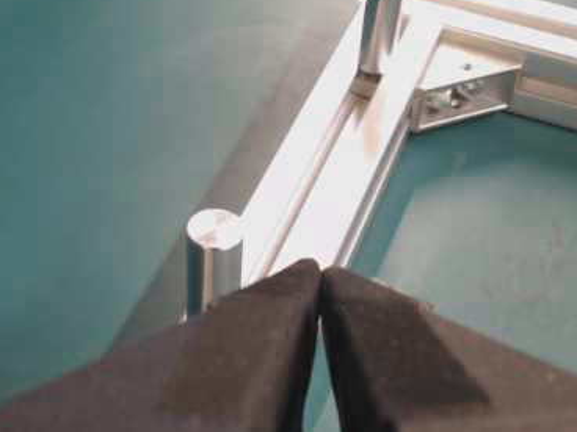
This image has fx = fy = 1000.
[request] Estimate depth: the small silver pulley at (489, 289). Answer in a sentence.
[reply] I can't find the small silver pulley in this picture.
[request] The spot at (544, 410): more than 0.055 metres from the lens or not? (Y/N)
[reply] Y.
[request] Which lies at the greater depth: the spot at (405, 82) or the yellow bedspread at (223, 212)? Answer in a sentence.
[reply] I don't see any yellow bedspread in this image.
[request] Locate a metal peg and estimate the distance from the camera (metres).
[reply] (214, 252), 0.20 metres
